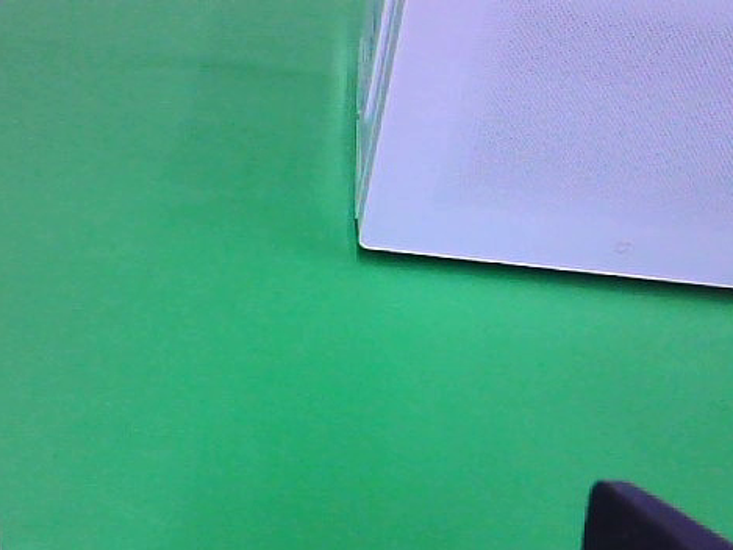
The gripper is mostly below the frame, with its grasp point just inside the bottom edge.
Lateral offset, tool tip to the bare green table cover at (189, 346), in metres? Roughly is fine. Roughly 0.06m to the left.
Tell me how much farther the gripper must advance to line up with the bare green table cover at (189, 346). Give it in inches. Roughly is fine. 14in from the fingertips.
